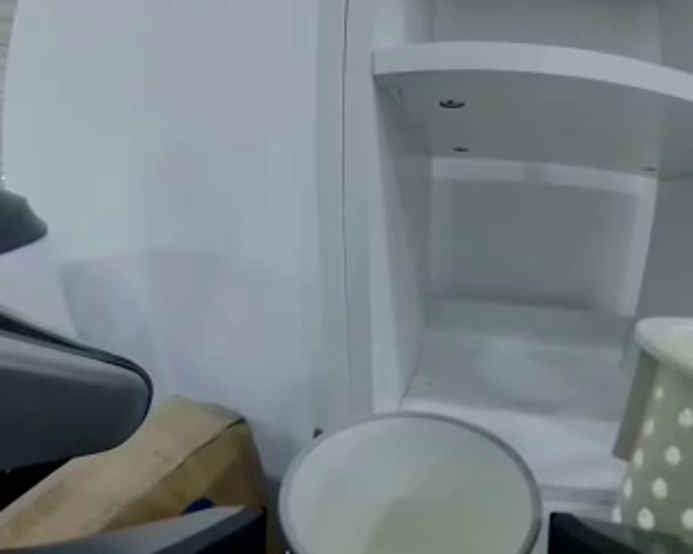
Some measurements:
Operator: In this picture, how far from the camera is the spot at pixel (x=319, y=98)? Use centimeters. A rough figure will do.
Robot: 17 centimeters.
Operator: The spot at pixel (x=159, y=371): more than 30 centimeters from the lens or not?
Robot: Yes.
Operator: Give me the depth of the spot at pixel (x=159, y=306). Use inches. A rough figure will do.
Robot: 25 inches.
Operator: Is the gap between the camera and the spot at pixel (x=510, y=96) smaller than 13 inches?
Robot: Yes.
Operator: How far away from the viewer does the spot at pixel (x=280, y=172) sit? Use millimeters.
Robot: 476 millimeters.
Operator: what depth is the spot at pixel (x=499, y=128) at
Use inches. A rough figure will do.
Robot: 9 inches.
